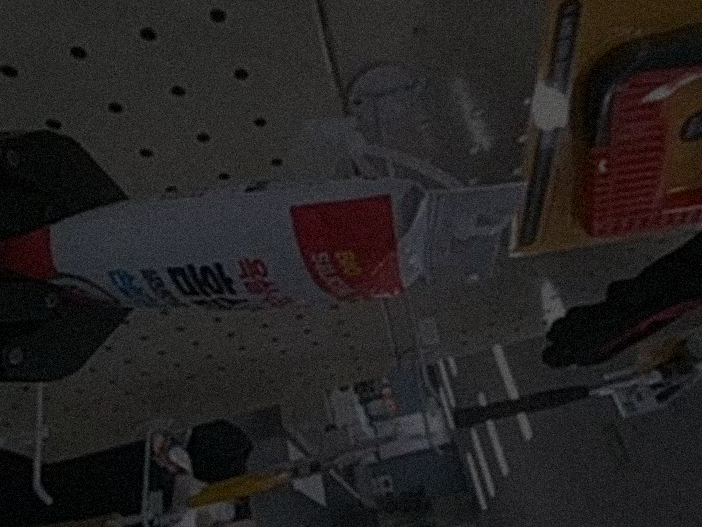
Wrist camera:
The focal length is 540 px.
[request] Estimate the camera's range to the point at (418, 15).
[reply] Around 23.3 centimeters
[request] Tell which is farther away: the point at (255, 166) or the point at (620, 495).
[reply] The point at (620, 495)
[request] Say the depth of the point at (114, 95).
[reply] Around 23.8 centimeters
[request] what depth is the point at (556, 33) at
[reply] Around 17.7 centimeters
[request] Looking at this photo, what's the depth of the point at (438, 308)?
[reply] Around 47.8 centimeters
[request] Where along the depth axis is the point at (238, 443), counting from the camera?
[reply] Around 174.5 centimeters
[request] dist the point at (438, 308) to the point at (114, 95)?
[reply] Around 32.1 centimeters
